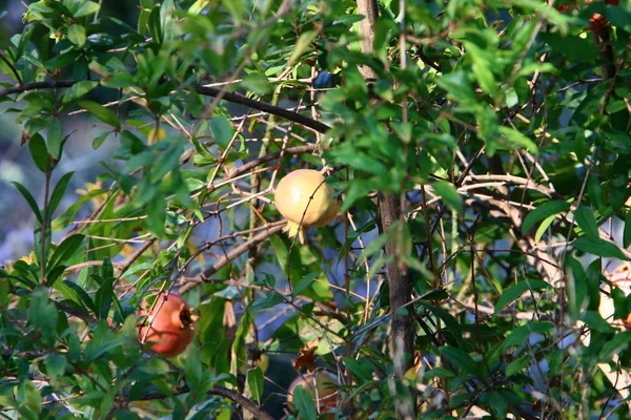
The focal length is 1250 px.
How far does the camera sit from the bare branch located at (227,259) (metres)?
roughly 1.74 metres
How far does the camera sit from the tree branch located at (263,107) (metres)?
roughly 1.24 metres
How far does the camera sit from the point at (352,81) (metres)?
roughly 1.11 metres
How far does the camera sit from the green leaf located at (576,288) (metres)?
roughly 1.24 metres
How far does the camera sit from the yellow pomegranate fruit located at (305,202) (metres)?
roughly 1.53 metres
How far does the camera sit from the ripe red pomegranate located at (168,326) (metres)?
roughly 1.67 metres
